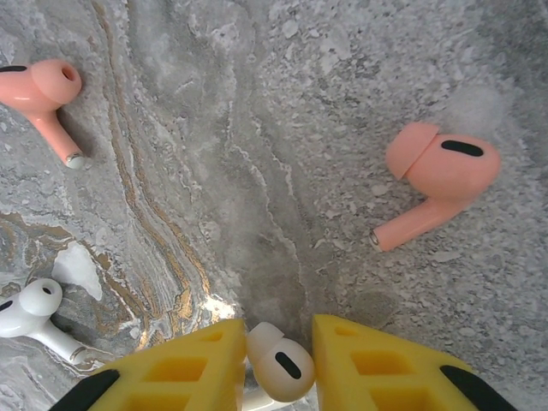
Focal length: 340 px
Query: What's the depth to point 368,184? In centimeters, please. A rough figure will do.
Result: 8 cm
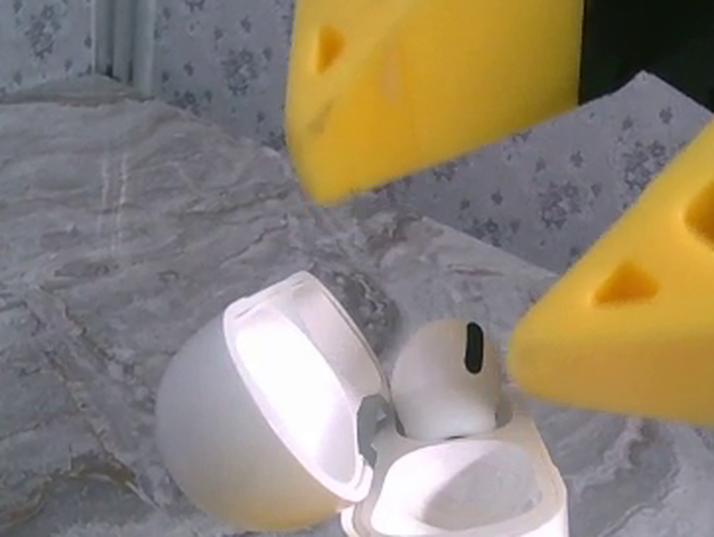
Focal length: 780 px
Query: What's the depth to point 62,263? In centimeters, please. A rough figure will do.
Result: 53 cm
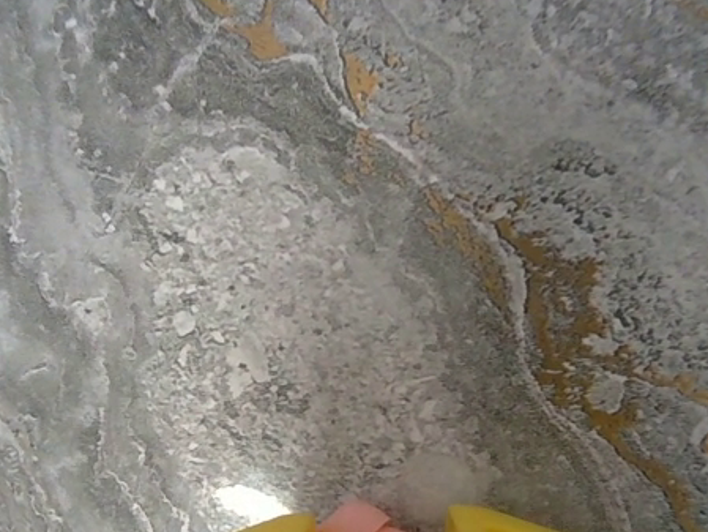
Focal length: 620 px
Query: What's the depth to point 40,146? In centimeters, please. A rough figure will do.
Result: 10 cm
